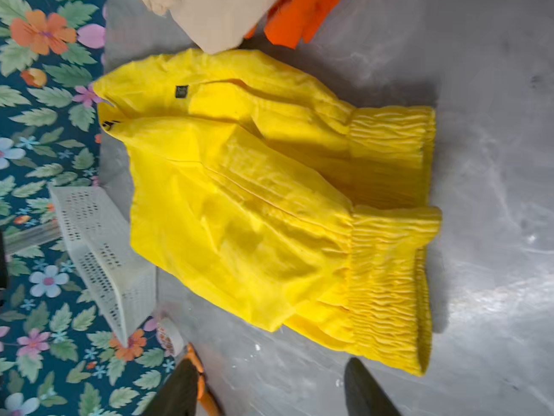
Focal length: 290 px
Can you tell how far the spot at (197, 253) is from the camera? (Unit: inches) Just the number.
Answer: 16.4
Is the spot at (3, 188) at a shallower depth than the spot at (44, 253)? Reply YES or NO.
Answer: YES
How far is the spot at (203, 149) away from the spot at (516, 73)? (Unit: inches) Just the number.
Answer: 10.5
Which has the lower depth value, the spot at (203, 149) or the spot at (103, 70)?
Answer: spot at (203, 149)
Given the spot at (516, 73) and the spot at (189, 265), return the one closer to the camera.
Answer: spot at (516, 73)
